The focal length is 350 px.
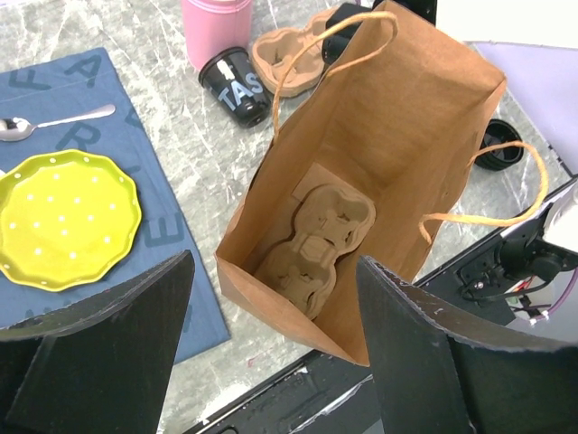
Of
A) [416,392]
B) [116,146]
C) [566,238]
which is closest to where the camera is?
[416,392]

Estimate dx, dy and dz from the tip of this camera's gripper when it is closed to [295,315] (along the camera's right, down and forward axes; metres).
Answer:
(0.011, 0.047, 0.089)

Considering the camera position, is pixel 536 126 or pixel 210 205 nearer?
pixel 210 205

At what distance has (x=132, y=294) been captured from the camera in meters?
0.098

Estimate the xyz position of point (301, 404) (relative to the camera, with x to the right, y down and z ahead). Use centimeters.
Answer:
(1.8, 25.4, 48.1)

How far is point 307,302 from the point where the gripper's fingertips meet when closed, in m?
0.356

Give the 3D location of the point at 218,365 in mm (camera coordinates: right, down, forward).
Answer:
(-95, 199, 478)

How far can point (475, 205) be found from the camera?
623 millimetres

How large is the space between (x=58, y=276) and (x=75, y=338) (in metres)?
0.474

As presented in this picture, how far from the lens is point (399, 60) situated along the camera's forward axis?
1.087 ft

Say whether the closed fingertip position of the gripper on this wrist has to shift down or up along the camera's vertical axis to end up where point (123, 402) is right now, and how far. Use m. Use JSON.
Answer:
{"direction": "down", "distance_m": 0.029}

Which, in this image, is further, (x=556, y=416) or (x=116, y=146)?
(x=116, y=146)

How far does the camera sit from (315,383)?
0.492 m

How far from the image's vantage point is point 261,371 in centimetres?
48.6

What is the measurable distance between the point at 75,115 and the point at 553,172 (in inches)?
33.55

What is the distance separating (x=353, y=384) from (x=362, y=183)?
0.298 m

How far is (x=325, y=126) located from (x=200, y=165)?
0.207 metres

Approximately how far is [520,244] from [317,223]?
1.051 feet

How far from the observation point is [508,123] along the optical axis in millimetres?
689

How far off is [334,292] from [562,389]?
0.410m

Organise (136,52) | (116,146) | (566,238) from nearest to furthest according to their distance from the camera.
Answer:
(566,238) → (116,146) → (136,52)

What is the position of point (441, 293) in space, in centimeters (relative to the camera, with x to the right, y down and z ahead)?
(24.5, 11.8, 56.3)

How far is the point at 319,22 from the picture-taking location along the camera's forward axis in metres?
0.594

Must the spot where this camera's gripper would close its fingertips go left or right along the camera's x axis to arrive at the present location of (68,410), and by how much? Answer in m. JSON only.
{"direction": "left", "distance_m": 0.037}

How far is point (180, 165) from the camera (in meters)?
0.544

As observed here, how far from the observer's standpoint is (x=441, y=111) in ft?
1.150

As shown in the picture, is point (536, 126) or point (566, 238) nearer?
point (566, 238)
